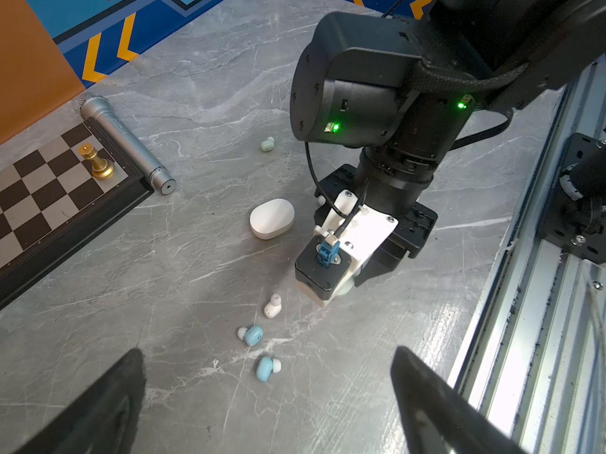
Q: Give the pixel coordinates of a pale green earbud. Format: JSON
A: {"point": [267, 145]}
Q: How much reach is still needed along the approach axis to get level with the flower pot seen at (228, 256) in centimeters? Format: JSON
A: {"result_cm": null}
